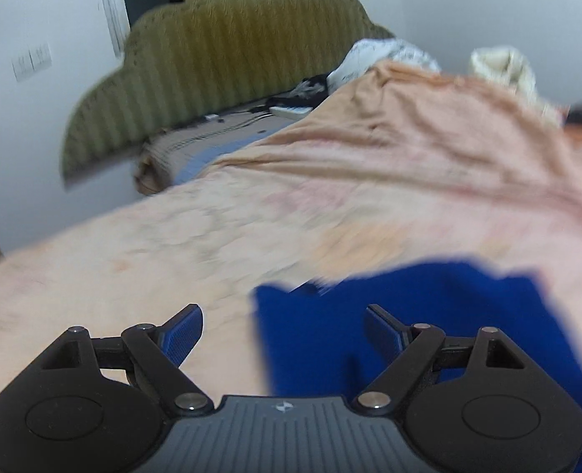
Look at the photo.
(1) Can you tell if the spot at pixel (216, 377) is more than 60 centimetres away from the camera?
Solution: no
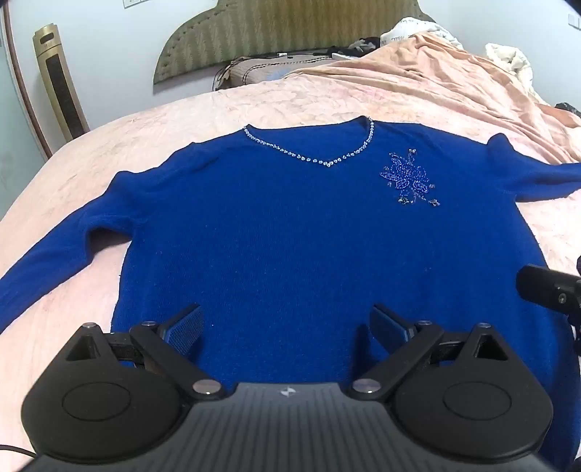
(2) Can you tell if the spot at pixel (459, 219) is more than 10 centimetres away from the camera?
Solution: yes
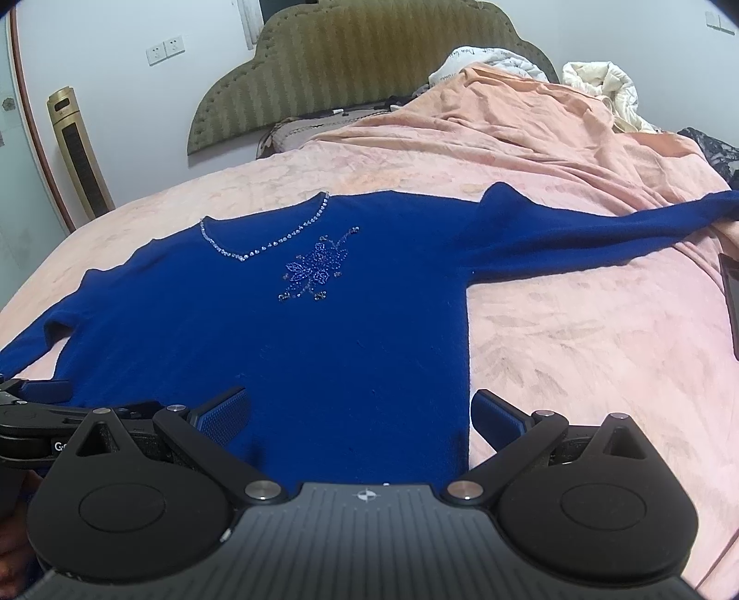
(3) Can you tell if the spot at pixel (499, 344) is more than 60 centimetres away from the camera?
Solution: no
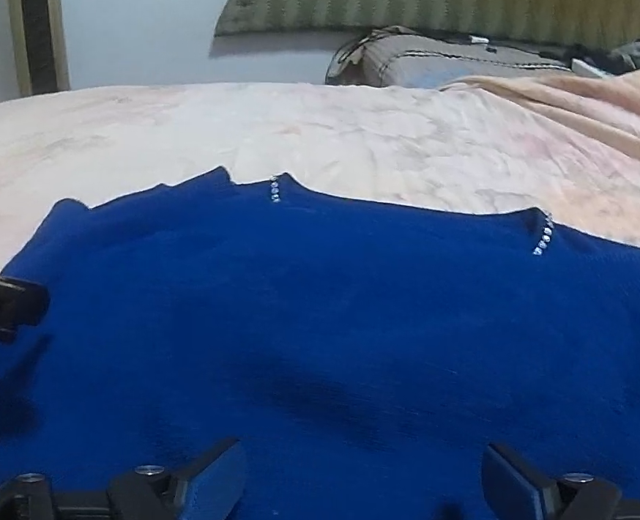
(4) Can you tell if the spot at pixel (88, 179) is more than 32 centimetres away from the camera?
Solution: yes
